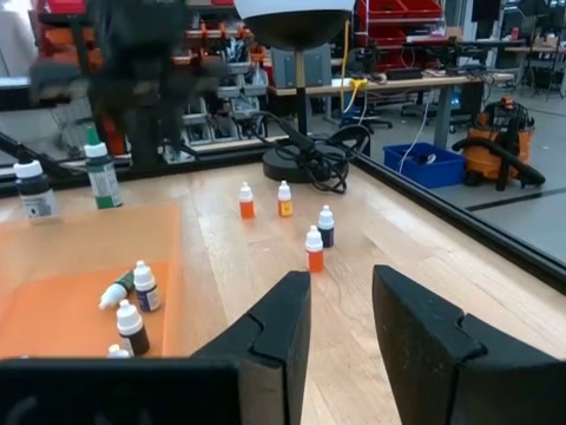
[request] If I'm looking through this camera, how far away is the spot at 397,27? Reply in plain English.
[reply] Around 341.4 cm.
[request] Work out how far the spot at 388,193 is from the camera's viewpoint. Reply in plain English.
[reply] I'd say 57.9 cm.
[request] depth check: the spot at 293,207 vs the spot at 382,398, which is farther
Reply in plain English.
[reply] I think the spot at 293,207.
[request] Is distance camera to the spot at 462,110 smaller than 600 cm?
[reply] yes
[request] So how far away from us is the spot at 272,353 in this picture? Reply in plain English.
[reply] It's 5.9 cm away.
[request] Can you measure the spot at 272,353 to the spot at 462,110? Reply in plain English.
[reply] Approximately 379.1 cm.
[request] From the camera, how far is the spot at 164,391? Reply in plain English.
[reply] 3.6 cm or so.
